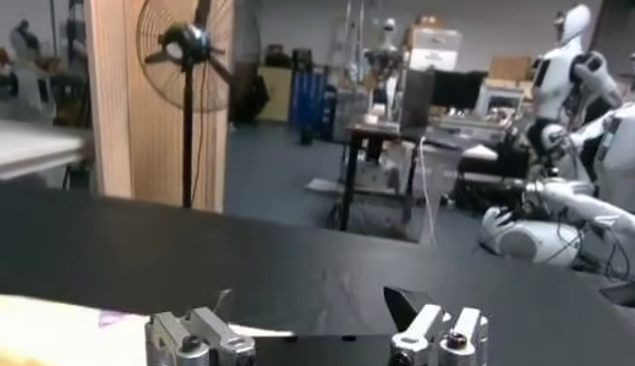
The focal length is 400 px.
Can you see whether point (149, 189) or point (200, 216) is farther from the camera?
point (149, 189)
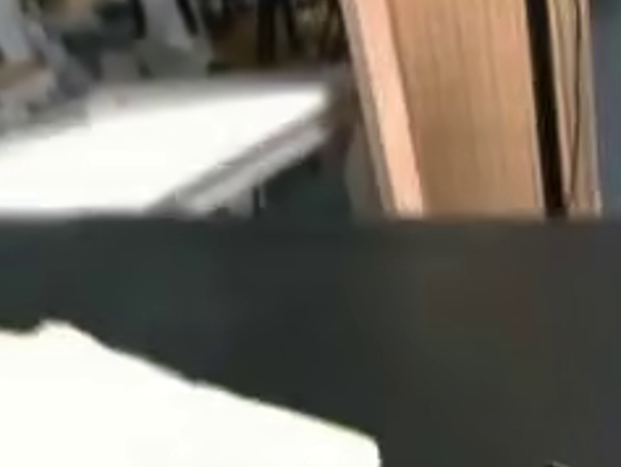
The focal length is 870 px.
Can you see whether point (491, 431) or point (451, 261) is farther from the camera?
point (451, 261)
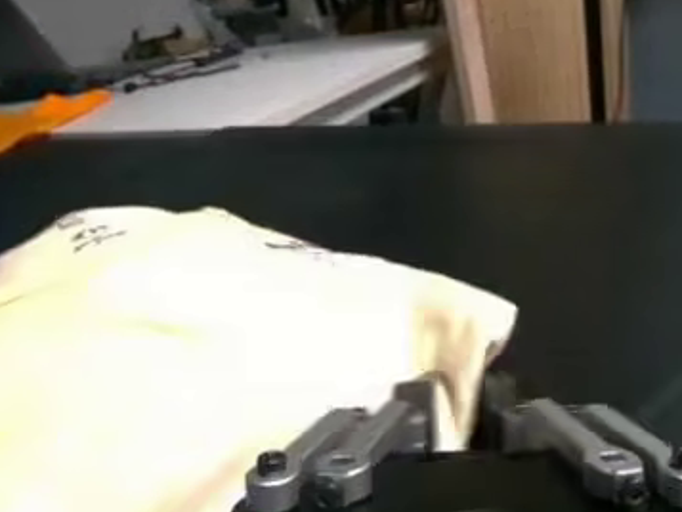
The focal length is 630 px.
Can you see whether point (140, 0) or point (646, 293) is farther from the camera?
point (140, 0)
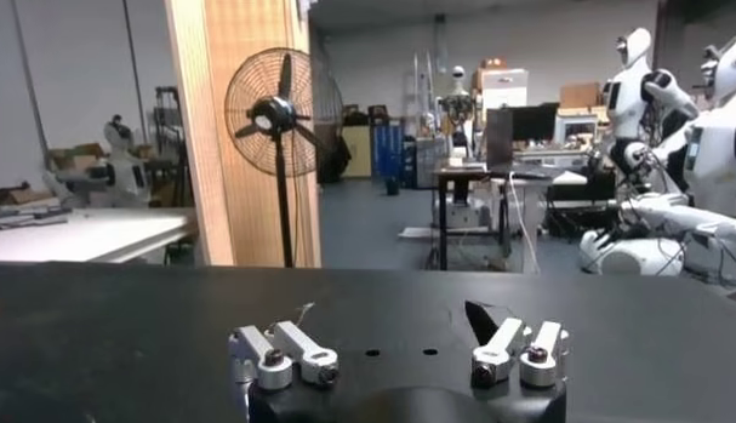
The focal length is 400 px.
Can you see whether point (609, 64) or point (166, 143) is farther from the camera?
point (609, 64)
